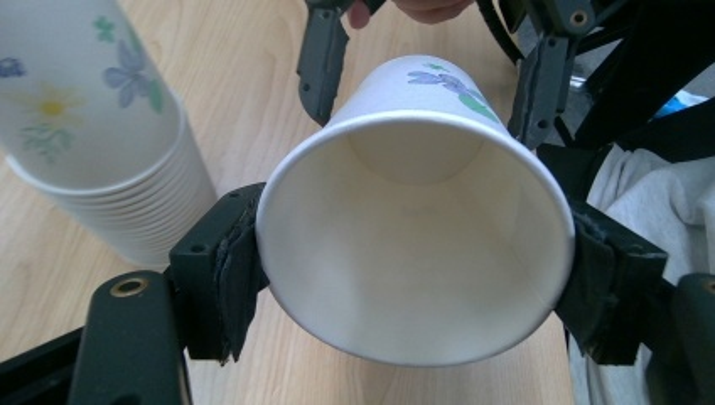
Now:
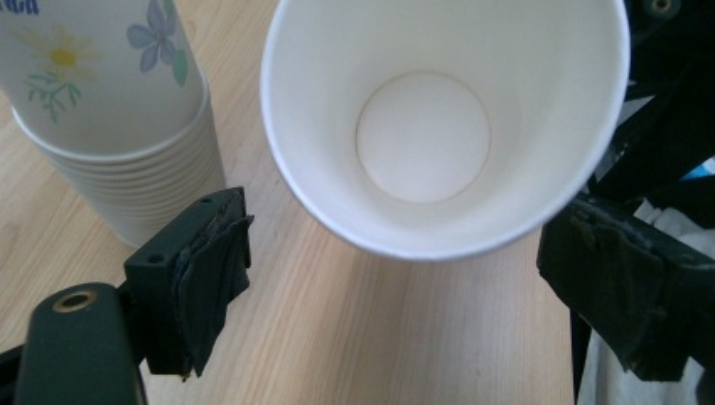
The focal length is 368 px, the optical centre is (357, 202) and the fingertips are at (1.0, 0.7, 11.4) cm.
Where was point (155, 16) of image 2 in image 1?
[126, 56]
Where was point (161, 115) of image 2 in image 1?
[145, 142]
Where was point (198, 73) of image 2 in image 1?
[171, 95]
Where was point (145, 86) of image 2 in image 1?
[127, 120]
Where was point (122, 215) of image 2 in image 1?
[124, 238]
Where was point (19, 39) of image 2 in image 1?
[10, 99]
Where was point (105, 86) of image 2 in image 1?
[92, 127]
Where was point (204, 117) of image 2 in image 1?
[185, 135]
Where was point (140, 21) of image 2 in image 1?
[114, 63]
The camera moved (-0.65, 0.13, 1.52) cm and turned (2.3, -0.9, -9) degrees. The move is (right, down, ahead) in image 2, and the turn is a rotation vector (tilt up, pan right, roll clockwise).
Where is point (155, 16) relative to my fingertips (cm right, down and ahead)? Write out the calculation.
In image 1: (126, 56)
Lens distortion: small
Without the rotation = (126, 56) rotated by (-2.3, 0.9, 9) degrees = (161, 41)
Shift in y = 41 - 16 = 25 px
Pixels from centre = 41 - 202 = -161 px
Depth = (focal length * move down - pixels from centre * move ahead) / shift = (368 * 0.13 - (-161) * 1.52) / 25 = (47.84 - (-244.72)) / 25 = 292.56 / 25 = 11.7 cm
Right of the camera = (x - centre x) * depth / focal length = (155 - 357) * 11.7 / 368 = -6.4 cm
Down from the camera = (y - centre y) * depth / focal length = (16 - 202) * 11.7 / 368 = -5.9 cm
Offset = (right, down, depth) - fingertips = (-6.4, -5.9, 11.7) - (1.0, 0.7, 11.4) = (-7.4, -6.6, 0.3) cm
If I closed now, would that point be between the fingertips? no
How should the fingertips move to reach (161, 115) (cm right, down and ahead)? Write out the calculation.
In image 1: (145, 142)
Lens distortion: small
Without the rotation = (145, 142) rotated by (-2.3, 0.9, 9) degrees = (165, 126)
Shift in y = 126 - 115 = 11 px
Pixels from centre = 126 - 202 = -76 px
Depth = (focal length * move down - pixels from centre * move ahead) / shift = (368 * 0.13 - (-76) * 1.52) / 11 = (47.84 - (-115.52)) / 11 = 163.36 / 11 = 14.9 cm
Right of the camera = (x - centre x) * depth / focal length = (161 - 357) * 14.9 / 368 = -7.9 cm
Down from the camera = (y - centre y) * depth / focal length = (115 - 202) * 14.9 / 368 = -3.5 cm
Offset = (right, down, depth) - fingertips = (-7.9, -3.5, 14.9) - (1.0, 0.7, 11.4) = (-8.9, -4.2, 3.5) cm
If I closed now, would that point be between the fingertips? no
